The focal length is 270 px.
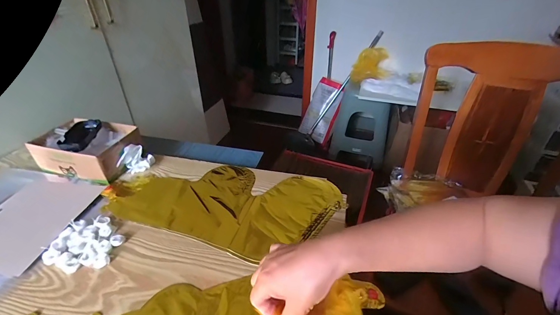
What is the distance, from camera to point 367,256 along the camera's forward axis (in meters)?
0.291

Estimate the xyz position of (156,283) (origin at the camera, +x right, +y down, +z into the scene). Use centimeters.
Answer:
(-17.4, 17.7, 38.0)

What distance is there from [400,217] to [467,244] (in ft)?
0.232

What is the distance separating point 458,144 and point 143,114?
1533 millimetres

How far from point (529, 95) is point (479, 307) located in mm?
641

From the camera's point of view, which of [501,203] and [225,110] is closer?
[501,203]

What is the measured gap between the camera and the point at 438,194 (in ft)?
2.924

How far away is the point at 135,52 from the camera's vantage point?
4.704ft

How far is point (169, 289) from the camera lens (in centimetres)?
37.0

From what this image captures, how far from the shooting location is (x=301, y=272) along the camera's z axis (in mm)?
289

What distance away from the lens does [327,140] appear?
205.3 centimetres

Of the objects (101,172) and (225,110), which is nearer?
(101,172)

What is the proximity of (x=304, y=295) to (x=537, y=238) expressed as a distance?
22.9 centimetres

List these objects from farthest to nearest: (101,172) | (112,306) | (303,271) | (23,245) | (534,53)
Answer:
(534,53)
(101,172)
(23,245)
(112,306)
(303,271)

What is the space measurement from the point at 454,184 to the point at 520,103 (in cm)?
31.0

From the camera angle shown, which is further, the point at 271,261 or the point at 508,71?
the point at 508,71

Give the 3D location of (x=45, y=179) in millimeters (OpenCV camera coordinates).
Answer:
(-502, 47, 578)

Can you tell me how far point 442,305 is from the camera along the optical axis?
649 mm

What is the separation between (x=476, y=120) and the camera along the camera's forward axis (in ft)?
2.847

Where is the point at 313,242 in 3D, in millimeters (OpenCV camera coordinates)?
(38, 96, 304)

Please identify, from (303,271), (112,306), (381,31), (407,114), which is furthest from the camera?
(381,31)

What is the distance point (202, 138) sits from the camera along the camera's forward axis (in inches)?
70.31

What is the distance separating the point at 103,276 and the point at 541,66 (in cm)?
124.2
